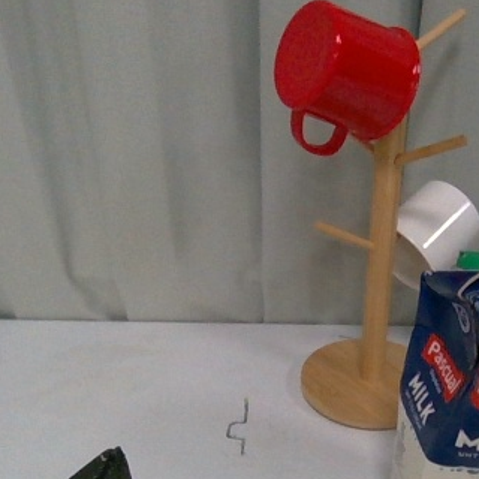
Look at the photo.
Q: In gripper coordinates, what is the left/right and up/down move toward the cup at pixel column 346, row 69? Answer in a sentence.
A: Aligning the claw with the cup at pixel column 346, row 69 in the gripper's frame takes 14 mm right and 27 mm up.
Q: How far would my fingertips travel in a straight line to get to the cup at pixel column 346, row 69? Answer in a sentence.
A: Right now, the cup at pixel column 346, row 69 is 302 mm from the gripper tips.
